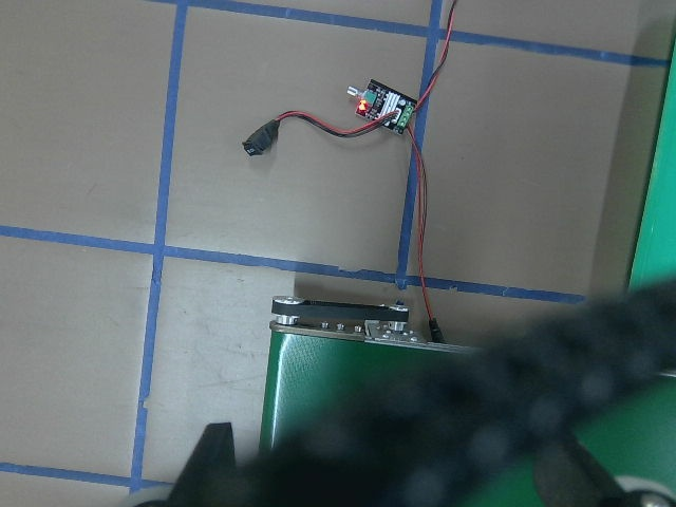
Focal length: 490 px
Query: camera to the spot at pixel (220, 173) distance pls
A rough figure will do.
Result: 47 cm.
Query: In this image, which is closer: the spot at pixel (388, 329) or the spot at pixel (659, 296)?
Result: The spot at pixel (659, 296).
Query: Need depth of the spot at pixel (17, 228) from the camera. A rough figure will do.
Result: 47 cm.
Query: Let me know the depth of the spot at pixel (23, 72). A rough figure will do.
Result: 46 cm.
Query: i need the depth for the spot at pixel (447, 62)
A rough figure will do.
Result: 47 cm.
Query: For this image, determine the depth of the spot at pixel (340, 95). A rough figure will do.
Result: 47 cm.
